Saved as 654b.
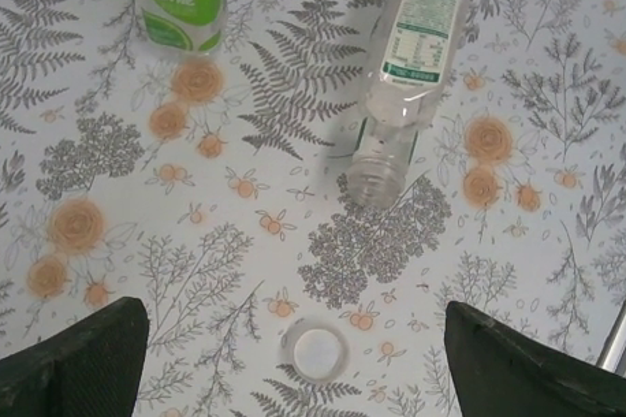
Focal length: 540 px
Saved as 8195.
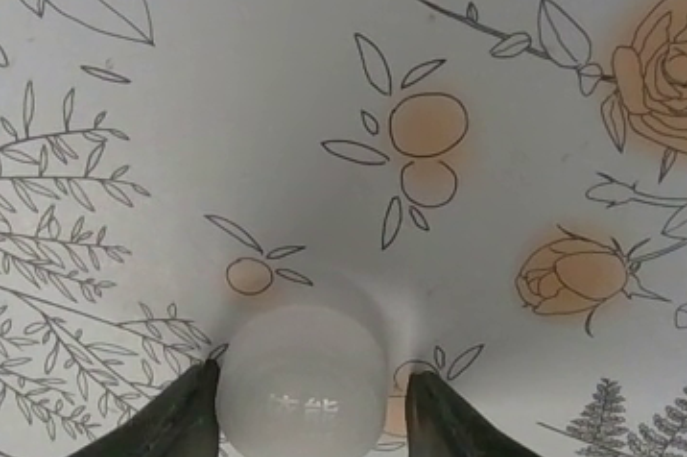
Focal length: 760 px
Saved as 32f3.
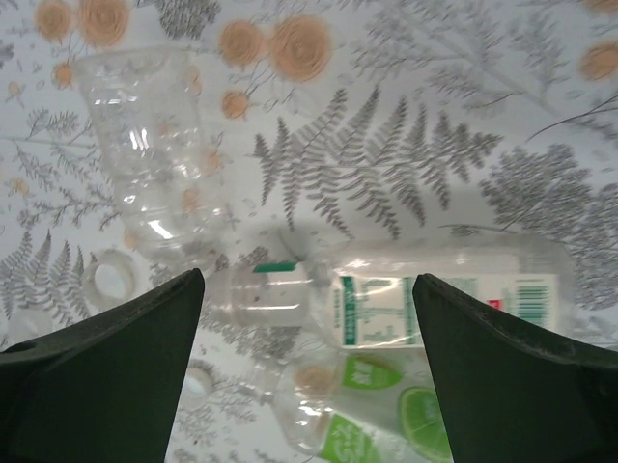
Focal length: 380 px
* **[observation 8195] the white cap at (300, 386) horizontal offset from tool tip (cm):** left 0.2
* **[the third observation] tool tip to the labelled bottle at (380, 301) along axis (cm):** 2.2
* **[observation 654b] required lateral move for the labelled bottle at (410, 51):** right
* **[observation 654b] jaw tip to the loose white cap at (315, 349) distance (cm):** 23.9
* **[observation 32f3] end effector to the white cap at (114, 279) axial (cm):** 8.8
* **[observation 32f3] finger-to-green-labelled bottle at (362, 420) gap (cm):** 12.6
